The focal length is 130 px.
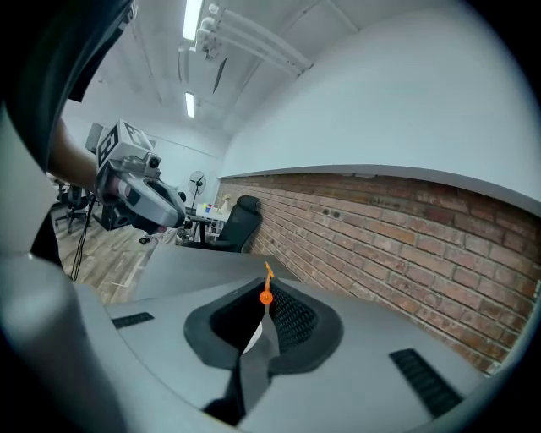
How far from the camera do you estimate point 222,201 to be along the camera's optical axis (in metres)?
2.16

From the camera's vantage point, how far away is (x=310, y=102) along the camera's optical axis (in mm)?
795

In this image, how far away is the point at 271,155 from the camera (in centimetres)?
111.9

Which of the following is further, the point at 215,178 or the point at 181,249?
the point at 215,178

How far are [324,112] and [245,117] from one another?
2.96 meters

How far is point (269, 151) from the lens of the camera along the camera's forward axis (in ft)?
3.88

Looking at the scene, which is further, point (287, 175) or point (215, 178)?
point (215, 178)

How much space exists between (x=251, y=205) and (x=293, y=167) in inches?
25.33

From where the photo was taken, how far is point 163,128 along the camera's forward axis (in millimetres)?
2817

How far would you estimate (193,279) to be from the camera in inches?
17.80

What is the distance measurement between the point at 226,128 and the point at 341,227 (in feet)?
14.52

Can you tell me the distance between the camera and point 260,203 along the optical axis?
4.509ft

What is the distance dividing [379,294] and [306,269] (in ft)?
1.37

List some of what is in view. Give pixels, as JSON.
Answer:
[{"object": "stick", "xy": [268, 283]}]

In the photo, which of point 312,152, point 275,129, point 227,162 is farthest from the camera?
point 227,162

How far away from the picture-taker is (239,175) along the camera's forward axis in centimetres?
198.5

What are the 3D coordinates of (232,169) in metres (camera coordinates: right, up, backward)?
(-0.728, 0.930, -2.335)

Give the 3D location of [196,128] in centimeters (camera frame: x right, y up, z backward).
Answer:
(-238.0, 285.5, -329.9)
